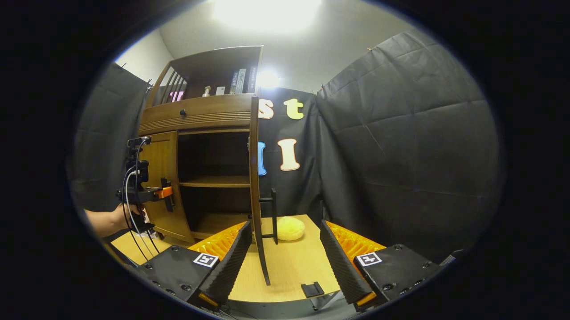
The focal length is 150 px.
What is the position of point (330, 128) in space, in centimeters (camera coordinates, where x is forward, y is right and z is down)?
(101.1, 33.2, -30.0)

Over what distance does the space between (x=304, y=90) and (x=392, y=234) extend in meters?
1.575

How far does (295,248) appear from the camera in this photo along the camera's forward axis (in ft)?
1.838

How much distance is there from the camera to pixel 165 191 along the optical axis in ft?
1.240

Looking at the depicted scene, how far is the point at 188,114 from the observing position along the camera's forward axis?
42.4cm

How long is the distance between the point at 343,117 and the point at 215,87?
2.811 feet

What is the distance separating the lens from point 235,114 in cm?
45.6

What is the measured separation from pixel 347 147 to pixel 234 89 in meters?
0.734

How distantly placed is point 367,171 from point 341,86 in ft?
2.312

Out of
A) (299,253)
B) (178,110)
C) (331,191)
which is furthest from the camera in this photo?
(331,191)

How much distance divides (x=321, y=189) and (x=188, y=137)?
961mm

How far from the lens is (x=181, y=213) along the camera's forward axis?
1.414ft

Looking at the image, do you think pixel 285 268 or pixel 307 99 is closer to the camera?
pixel 285 268

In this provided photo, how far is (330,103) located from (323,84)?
50.8cm

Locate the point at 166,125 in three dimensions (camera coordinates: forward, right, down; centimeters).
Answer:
(40.5, -47.0, -17.0)

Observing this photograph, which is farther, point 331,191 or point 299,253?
point 331,191

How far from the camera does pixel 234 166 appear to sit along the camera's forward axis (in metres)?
0.778

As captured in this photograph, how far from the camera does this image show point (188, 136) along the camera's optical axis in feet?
1.595

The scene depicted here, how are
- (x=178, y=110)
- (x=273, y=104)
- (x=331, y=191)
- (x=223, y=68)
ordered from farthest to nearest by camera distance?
1. (x=273, y=104)
2. (x=331, y=191)
3. (x=223, y=68)
4. (x=178, y=110)

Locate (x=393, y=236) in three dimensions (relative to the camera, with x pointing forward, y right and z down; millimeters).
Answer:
(452, 510, 394)

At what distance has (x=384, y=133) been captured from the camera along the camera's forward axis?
1.753ft

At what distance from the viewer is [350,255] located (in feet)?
0.245

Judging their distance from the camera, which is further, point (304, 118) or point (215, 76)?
point (304, 118)
